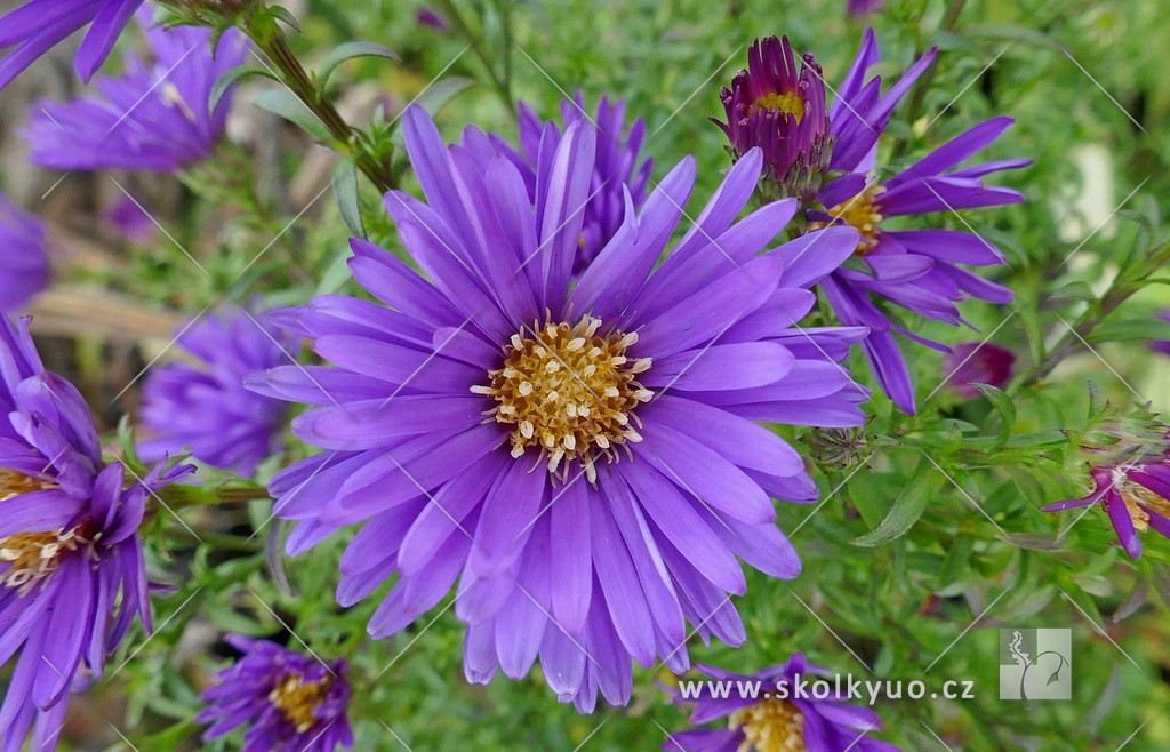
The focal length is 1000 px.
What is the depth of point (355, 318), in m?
0.061
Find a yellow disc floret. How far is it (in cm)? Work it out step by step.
Pixel: (568, 393)
Endpoints: (472, 389), (651, 396)
Span in the image = sqrt((651 - 472)^2 + (396 - 389)^2) = 179 px
Real span: about 1.3 cm
Depth = focal length * real span / span in the image = 1000 * 1.3 / 179 = 7.3 cm
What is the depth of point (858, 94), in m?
0.068
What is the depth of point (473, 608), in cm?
6.0
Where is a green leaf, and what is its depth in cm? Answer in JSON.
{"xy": [904, 508], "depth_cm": 6.9}
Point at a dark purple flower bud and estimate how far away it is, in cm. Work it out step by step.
Pixel: (780, 118)
Endpoints: (761, 40), (802, 204)
Span in the image = sqrt((802 - 761)^2 + (204 - 40)^2) = 169 px
Real span: about 1.1 cm
Depth = focal length * real span / span in the image = 1000 * 1.1 / 169 = 6.5 cm
